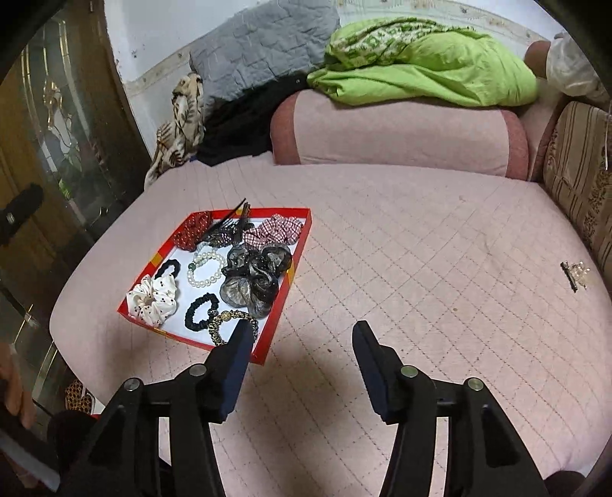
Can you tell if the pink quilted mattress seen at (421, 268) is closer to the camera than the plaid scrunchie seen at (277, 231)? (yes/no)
Yes.

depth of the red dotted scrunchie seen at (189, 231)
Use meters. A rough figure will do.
0.39 meters.

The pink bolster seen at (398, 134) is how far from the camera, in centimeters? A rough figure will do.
50 centimeters.

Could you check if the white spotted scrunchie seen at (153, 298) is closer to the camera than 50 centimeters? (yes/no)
Yes.

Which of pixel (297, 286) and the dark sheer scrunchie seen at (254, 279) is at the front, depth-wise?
The dark sheer scrunchie seen at (254, 279).

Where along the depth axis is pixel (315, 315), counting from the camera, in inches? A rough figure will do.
11 inches.

